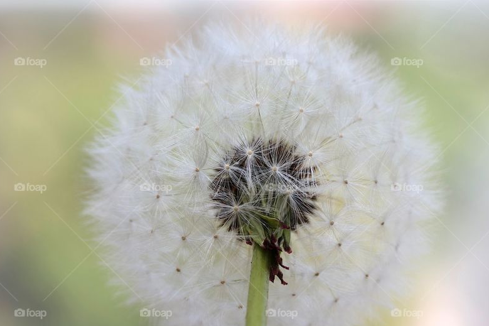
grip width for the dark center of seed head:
1.3 cm
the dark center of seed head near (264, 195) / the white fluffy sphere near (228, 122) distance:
1.1 cm
